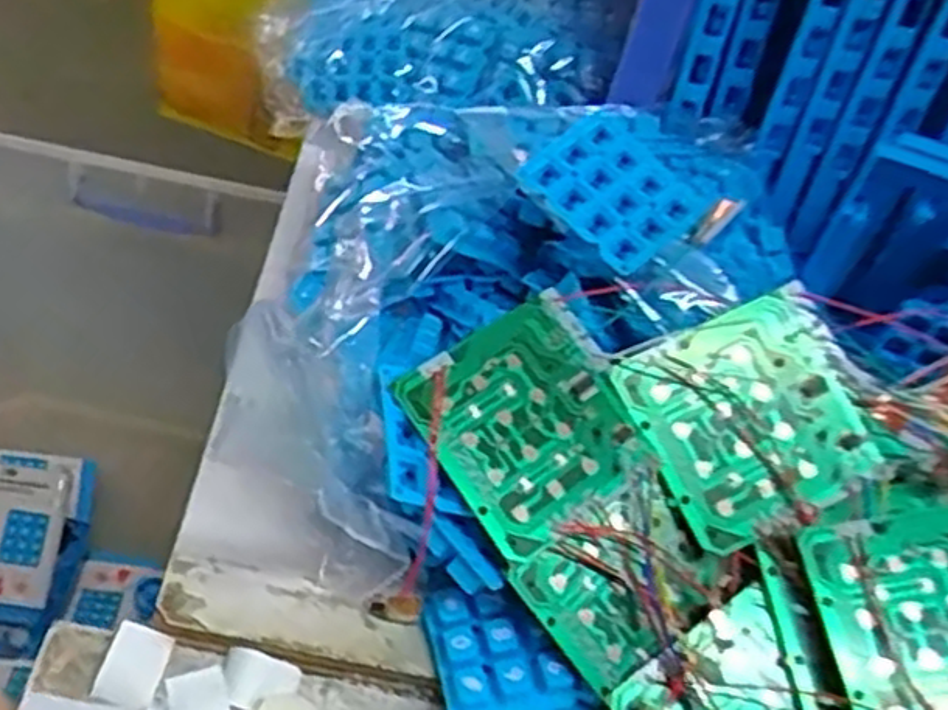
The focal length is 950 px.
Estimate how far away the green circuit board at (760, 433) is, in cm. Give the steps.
Endpoints: (646, 440), (845, 353)
True span ≈ 7.5 cm
Apparent span = sqrt((845 - 646)^2 + (440 - 353)^2) = 217 px
Distance from the camera = focal length * true span / apparent span = 950 * 7.5 / 217 = 32.8 cm
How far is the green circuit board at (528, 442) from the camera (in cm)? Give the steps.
Endpoints: (490, 322), (608, 495)
True span ≈ 7.2 cm
Apparent span = sqrt((608 - 490)^2 + (495 - 322)^2) = 209 px
Distance from the camera = focal length * true span / apparent span = 950 * 7.2 / 209 = 32.7 cm
